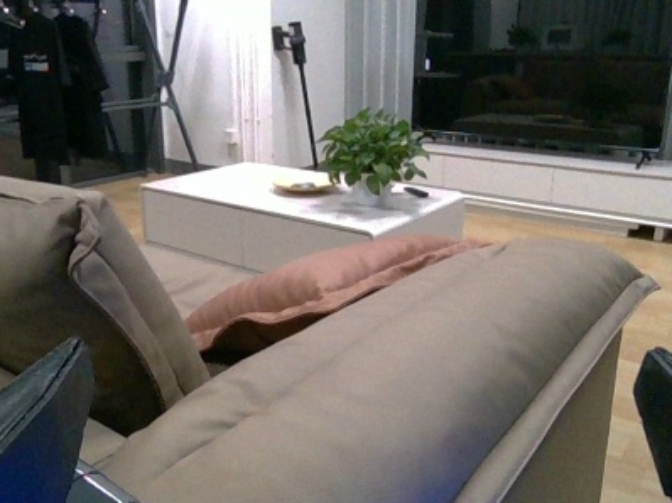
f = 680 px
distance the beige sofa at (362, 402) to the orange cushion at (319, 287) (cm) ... 44.6
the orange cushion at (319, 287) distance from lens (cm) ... 100.6
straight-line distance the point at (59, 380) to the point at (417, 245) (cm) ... 109.9
